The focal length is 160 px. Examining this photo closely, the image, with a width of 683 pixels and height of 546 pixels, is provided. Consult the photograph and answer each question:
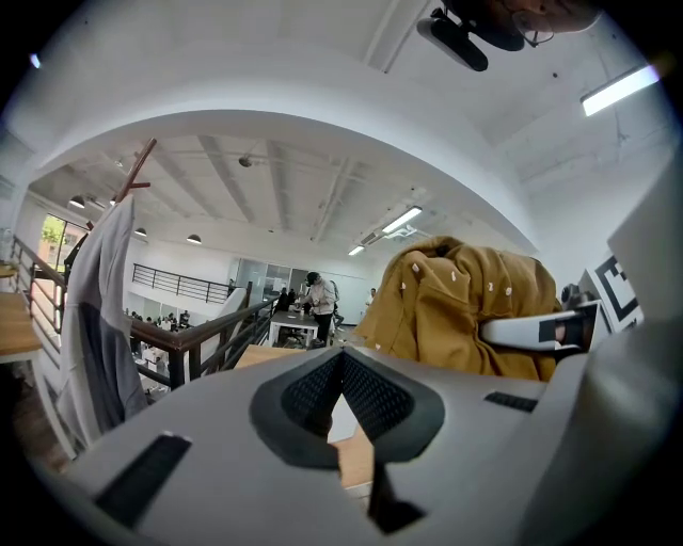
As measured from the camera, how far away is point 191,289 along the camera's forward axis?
16.246 ft

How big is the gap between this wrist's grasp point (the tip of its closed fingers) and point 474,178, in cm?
157.8

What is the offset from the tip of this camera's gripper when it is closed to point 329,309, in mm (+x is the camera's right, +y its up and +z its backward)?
(-217, -685, -2796)

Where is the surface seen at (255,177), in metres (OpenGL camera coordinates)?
(-1.945, 2.125, -3.129)

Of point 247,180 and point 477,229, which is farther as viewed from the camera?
point 247,180

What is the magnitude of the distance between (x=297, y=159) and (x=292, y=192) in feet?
3.862

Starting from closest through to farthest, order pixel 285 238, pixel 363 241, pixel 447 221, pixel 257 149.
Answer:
pixel 257 149
pixel 447 221
pixel 363 241
pixel 285 238

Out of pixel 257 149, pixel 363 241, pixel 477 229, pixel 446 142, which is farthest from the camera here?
pixel 363 241

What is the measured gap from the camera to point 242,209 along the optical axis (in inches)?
175.93

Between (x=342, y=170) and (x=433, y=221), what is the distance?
95.51 inches

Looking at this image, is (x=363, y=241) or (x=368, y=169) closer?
(x=368, y=169)

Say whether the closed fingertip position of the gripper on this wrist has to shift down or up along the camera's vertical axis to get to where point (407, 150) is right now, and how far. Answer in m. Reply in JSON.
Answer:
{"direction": "up", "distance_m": 0.774}

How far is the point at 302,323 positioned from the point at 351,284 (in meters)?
4.263

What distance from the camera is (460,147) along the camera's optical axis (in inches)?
37.24

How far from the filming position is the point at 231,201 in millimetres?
4140

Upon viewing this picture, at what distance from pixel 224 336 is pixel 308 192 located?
446.9cm

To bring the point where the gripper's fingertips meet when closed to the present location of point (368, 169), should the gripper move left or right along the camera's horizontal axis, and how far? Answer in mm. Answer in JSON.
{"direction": "right", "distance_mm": 491}

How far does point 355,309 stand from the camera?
21.612 ft

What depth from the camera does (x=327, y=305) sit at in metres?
2.892

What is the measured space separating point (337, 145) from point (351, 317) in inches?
249.15

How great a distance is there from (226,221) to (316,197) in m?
4.335

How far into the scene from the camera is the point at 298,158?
2529mm

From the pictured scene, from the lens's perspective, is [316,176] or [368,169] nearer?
[368,169]

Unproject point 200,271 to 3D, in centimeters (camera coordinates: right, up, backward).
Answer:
(-553.8, -5.7, -514.5)

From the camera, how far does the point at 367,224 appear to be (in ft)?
15.345

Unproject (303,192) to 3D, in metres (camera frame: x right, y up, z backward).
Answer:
(-0.896, 1.889, -3.625)

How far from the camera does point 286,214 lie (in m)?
4.935
